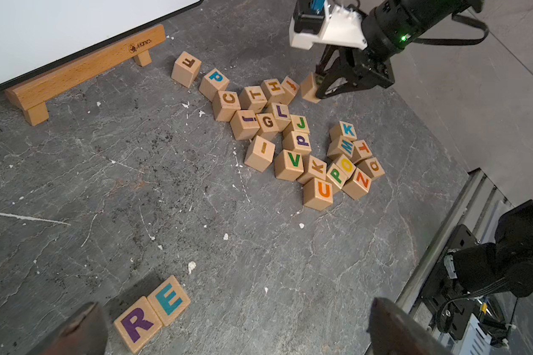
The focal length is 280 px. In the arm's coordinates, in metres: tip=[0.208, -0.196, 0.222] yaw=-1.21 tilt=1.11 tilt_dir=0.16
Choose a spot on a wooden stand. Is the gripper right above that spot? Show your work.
Wooden stand: at (28, 95)
Spot straight below the gripper: (151, 350)
Gap right in the picture ≈ -0.153 m
Gap up in the picture ≈ 0.185 m
Picture right, in the arm's axes = (cos(yaw), sin(yaw)) = (cos(-1.21), sin(-1.21)) = (0.353, -0.936)
Picture up, in the arm's axes = (-sin(yaw), cos(yaw)) = (0.936, 0.353)
Move = gap right × picture right + gap up × picture up = -0.153 × (0.353, -0.936) + 0.185 × (0.936, 0.353) = (0.119, 0.209) m
Goal = tip + move = (0.208, -0.196) + (0.119, 0.209) = (0.327, 0.013) m
Length of the move = √(0.119² + 0.209²) = 0.241 m
Lined up (within 0.02 m)? 0.241 ≥ 0.02, so no
